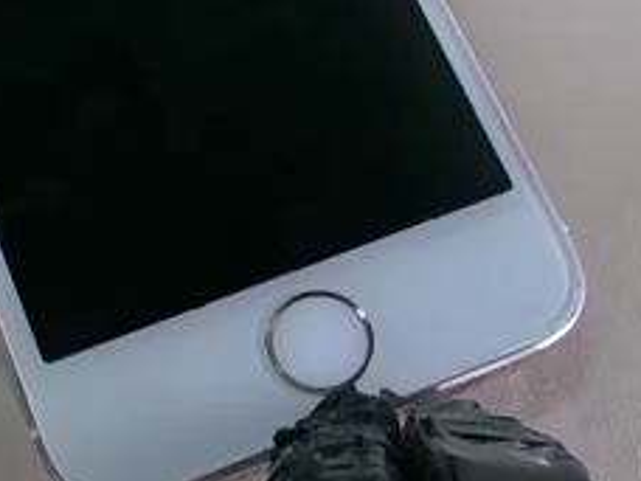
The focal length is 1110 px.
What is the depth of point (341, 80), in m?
0.116
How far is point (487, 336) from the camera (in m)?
0.112
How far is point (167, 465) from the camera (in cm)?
10.6
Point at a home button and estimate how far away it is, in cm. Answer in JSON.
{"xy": [316, 338], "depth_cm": 11.0}
